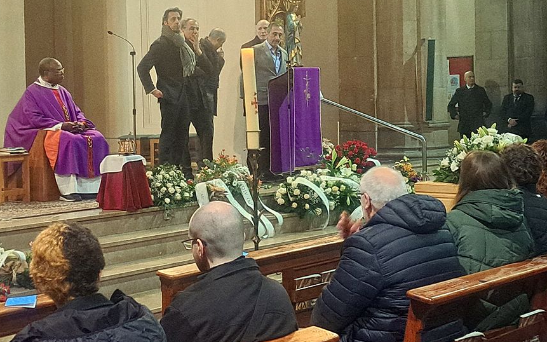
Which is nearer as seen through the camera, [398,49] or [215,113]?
[215,113]

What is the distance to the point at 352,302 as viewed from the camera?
3.00 metres

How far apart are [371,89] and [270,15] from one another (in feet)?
8.24

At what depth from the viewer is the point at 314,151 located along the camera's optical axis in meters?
9.03

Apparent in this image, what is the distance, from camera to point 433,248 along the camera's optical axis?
3.20 m

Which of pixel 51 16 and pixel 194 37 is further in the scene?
pixel 51 16

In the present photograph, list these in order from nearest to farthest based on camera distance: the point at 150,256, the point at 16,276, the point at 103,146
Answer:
the point at 16,276, the point at 150,256, the point at 103,146

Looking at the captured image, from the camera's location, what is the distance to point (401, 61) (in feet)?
41.0

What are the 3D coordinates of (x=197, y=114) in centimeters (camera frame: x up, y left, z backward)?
(60, 81, -880)

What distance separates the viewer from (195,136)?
10145 millimetres

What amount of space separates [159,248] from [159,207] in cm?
55

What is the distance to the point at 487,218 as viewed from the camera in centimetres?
358

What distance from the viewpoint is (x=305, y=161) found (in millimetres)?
8958

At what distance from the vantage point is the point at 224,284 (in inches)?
99.7

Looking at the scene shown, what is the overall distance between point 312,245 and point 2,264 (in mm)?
1962

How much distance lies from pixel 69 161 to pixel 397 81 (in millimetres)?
6397

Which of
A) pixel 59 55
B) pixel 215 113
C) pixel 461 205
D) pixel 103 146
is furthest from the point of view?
pixel 59 55

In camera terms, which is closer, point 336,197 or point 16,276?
point 16,276

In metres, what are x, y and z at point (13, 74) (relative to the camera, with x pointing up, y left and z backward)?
(1.24, 3.37, -10.55)

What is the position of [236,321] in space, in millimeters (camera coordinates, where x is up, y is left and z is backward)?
(-459, 114, -2516)

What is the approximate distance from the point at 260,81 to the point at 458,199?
5.32 metres

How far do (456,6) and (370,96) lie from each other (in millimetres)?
2658

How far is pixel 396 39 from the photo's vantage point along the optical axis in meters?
12.5
